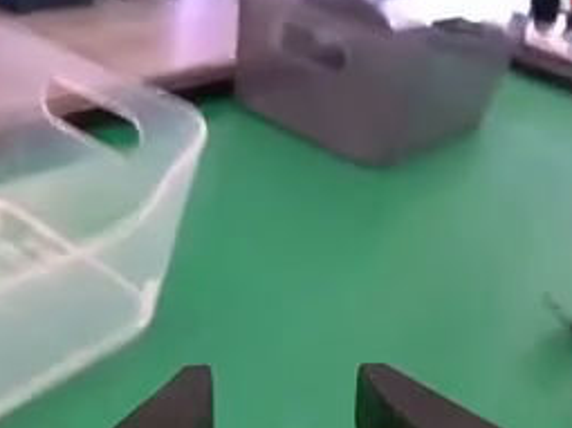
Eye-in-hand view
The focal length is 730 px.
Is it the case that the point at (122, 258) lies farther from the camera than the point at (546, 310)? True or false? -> false
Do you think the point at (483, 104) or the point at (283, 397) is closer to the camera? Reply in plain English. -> The nearer one is the point at (283, 397).
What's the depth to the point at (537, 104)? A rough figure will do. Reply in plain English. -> I'd say 648 millimetres.
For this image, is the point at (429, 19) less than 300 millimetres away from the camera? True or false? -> false
